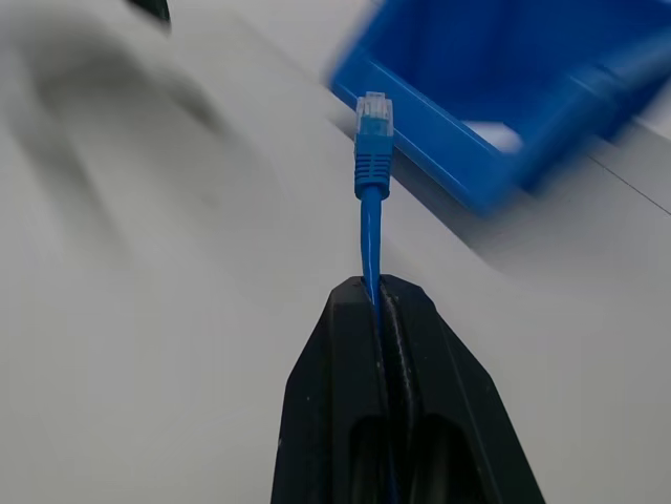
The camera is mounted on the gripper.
1. How far from the camera would you say the bin at [419, 95] is? No need to be exact.
In camera coordinates, the bin at [419, 95] has a depth of 212 mm.
2. How far from the camera would you say the point at [493, 202] is? No need to be exact.
In camera coordinates, the point at [493, 202] has a depth of 190 mm.
3. How far from the camera would you say the point at [355, 365] is? No need to be exact.
In camera coordinates, the point at [355, 365] has a depth of 63 mm.
4. How far from the camera would you say the point at [293, 386] is? No need to be exact.
In camera coordinates, the point at [293, 386] has a depth of 64 mm.
5. How far from the camera would you say the point at [614, 182] is? No need to be exact.
In camera coordinates, the point at [614, 182] has a depth of 271 mm.
6. How far from the camera would you say the point at [338, 69] is? No need to be exact.
In camera coordinates, the point at [338, 69] has a depth of 222 mm.
7. Which one is more in the foreground, the point at [57, 192] or the point at [225, 146]?
Of the point at [57, 192] and the point at [225, 146], the shallower in depth is the point at [57, 192].
8. Distance of the bin at [419, 95] relative to the point at [57, 192]? No need to be exact.
The bin at [419, 95] lies at a distance from the point at [57, 192] of about 190 mm.
